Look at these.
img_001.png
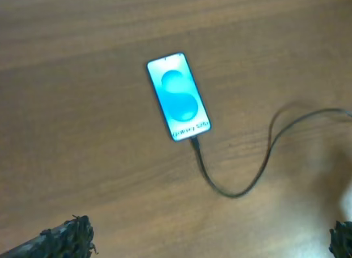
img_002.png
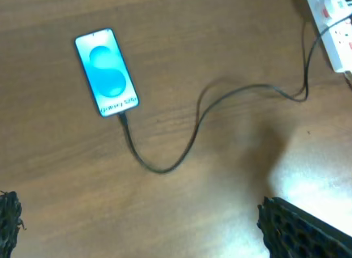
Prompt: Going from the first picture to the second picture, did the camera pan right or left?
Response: right

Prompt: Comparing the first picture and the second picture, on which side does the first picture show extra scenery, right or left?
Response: left

